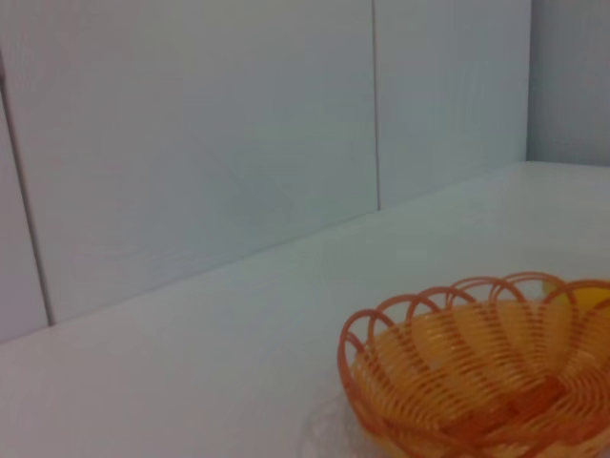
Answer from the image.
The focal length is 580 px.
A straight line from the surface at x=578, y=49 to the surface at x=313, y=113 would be 0.47 metres long.
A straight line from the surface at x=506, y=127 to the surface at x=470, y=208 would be 0.24 metres long.
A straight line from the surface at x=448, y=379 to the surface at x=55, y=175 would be 0.30 metres long.
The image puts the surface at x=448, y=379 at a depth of 0.32 metres.
